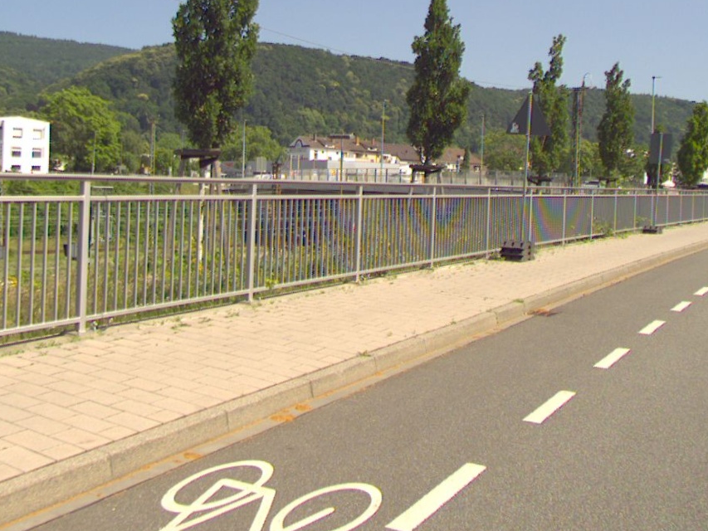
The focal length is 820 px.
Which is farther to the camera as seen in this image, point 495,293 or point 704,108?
point 704,108

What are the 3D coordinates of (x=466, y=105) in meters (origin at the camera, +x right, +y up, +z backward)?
(2.23, 3.10, -16.72)

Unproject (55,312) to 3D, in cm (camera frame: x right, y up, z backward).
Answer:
(-245, -38, -660)

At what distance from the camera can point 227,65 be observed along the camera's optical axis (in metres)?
10.6

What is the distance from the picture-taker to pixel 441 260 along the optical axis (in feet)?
47.2

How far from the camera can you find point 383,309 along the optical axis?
893cm

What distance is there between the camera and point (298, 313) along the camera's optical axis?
8.33 metres

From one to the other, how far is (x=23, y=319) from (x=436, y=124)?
36.6ft

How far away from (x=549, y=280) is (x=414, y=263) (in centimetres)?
210

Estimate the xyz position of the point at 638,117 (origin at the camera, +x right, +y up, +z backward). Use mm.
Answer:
(9529, 4857, -28766)

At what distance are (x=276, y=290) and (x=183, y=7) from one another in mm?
3873

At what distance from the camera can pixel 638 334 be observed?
8.84 meters

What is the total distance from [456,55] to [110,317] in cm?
1155

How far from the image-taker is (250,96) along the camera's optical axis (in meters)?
10.9

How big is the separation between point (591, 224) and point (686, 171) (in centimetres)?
2254

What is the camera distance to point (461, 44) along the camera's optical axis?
1677 centimetres

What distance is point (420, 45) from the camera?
16.8 m

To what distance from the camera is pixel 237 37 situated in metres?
10.5

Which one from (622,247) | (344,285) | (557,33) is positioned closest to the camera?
(344,285)

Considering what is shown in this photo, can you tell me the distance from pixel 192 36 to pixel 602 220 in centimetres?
1457

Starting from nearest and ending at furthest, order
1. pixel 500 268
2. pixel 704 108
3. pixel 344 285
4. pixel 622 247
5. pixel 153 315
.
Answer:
1. pixel 153 315
2. pixel 344 285
3. pixel 500 268
4. pixel 622 247
5. pixel 704 108

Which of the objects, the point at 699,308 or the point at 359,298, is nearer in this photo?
the point at 359,298

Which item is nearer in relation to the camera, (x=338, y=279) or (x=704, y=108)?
(x=338, y=279)
